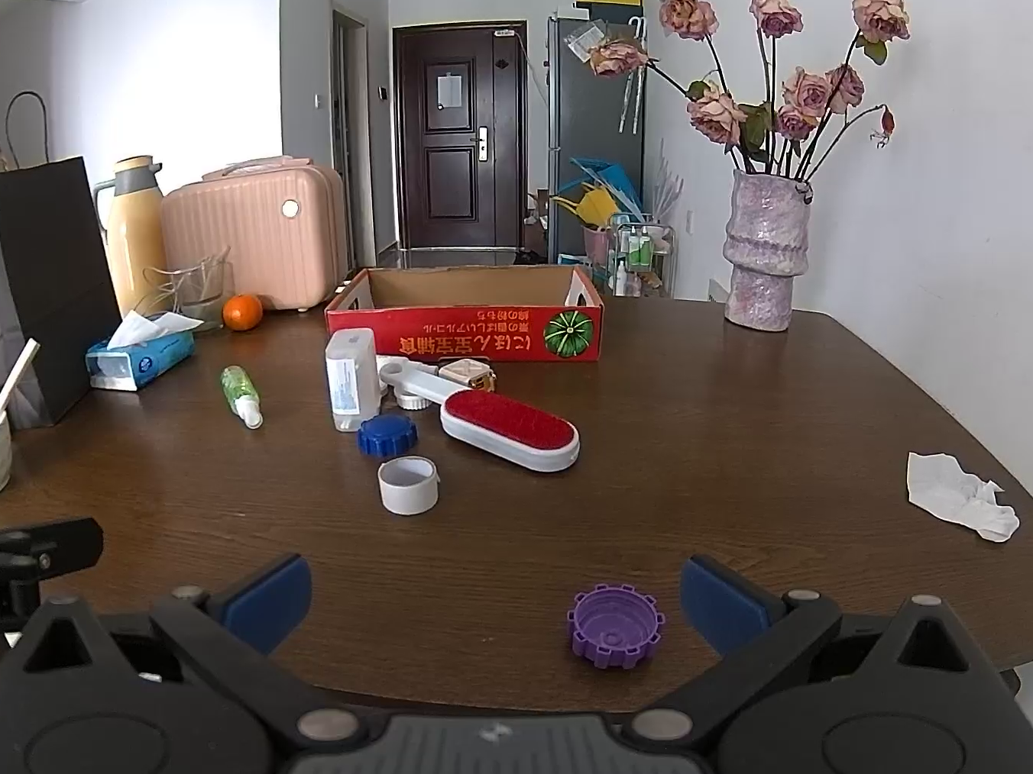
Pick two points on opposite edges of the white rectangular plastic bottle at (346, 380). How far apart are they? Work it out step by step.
True size ≈ 4.9 cm
Edges: (328, 383), (379, 377)
Size in the image = √((379 − 328)² + (383 − 377)²) = 51 px
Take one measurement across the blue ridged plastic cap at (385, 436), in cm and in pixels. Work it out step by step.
True size ≈ 5.5 cm
Edges: (358, 445), (416, 427)
Size in the image = √((416 − 358)² + (445 − 427)²) = 61 px
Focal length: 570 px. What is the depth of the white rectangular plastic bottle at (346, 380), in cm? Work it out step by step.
Depth = focal length × true size / size in the image = 570 × 4.9 / 51 = 54.8 cm
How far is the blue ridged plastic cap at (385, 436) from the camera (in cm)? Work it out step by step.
Depth = focal length × true size / size in the image = 570 × 5.5 / 61 = 51.4 cm
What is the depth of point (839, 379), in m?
0.646
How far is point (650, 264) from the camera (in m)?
2.185
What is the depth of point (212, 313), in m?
0.822
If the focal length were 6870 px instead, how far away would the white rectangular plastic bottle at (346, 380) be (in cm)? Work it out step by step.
Depth = focal length × true size / size in the image = 6870 × 4.9 / 51 = 660.1 cm
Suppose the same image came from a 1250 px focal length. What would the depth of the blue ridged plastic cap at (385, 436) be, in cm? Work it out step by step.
Depth = focal length × true size / size in the image = 1250 × 5.5 / 61 = 112.7 cm
